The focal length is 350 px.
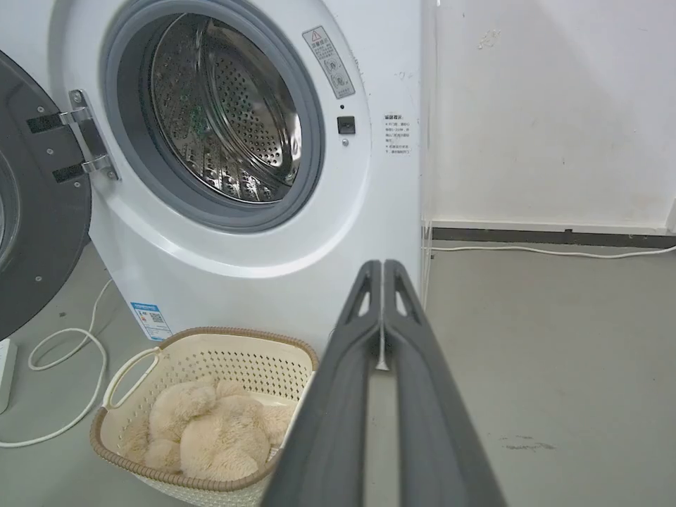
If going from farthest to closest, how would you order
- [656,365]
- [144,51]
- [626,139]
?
[626,139] → [656,365] → [144,51]

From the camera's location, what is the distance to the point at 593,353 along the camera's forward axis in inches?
25.85

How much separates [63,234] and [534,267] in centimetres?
103.5

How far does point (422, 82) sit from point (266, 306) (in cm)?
45.3

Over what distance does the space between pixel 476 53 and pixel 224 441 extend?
937 mm

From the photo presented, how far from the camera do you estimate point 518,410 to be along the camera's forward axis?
59.1cm

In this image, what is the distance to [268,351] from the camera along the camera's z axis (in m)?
0.627

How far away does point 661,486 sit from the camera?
44.8cm

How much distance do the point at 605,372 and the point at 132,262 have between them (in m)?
0.931

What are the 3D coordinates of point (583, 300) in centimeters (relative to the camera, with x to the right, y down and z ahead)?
(59.6, 11.4, 78.4)

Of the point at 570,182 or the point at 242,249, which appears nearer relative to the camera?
the point at 242,249

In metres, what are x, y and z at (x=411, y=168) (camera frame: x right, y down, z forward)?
(0.093, -0.108, 0.431)

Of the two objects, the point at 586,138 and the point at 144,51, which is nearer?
the point at 144,51

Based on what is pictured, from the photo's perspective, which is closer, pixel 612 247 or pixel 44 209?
pixel 44 209

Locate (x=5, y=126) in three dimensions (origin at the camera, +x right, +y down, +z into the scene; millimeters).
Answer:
(-438, -167, 480)

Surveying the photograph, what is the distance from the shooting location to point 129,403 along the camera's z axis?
568mm

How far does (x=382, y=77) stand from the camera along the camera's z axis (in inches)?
15.11

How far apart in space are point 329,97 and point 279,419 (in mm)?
488

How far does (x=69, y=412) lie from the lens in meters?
0.730

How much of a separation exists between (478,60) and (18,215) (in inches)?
36.56

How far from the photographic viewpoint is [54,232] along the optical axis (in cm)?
55.8

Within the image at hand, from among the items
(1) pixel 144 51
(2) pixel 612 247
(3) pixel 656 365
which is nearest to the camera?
(1) pixel 144 51

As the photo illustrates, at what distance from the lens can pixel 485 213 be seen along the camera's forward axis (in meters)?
1.001
